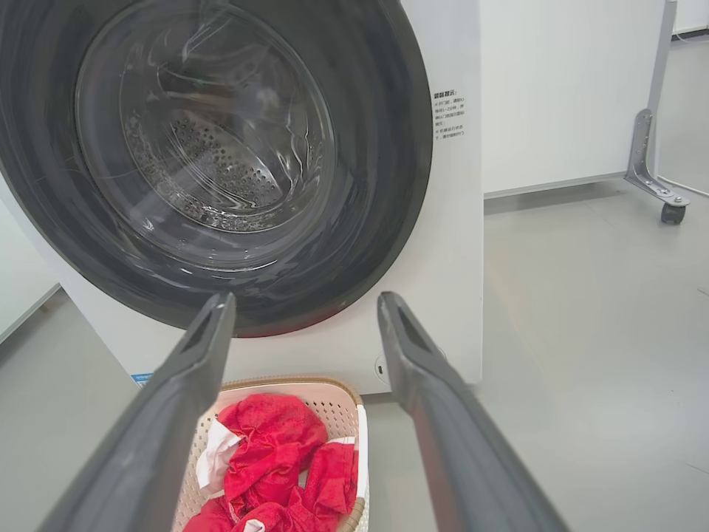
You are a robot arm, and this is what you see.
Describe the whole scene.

A white front-loading washing machine with a large dark round door stands on a smooth grey floor, with a light-coloured basket of red and white fabric in front of it. Two grey gripper fingers reach in from the bottom of the view. To the right, a white panel stands on a metal leg with a small black wheel.

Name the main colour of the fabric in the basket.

The fabric is mainly red.

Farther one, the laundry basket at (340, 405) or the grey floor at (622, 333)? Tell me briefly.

The grey floor is further.

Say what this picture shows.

A gripper's two grey fingers point towards a front-loading washing machine with a basket of clothes in front of it.

